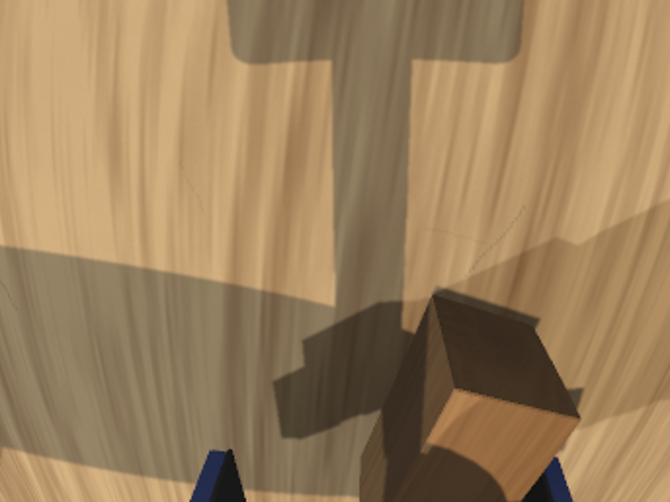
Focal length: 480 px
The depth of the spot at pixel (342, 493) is 144 millimetres.
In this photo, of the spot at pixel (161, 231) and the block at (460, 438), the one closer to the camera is the block at (460, 438).
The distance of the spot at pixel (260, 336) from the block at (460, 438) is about 59 millimetres.
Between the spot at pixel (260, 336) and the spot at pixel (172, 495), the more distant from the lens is the spot at pixel (172, 495).
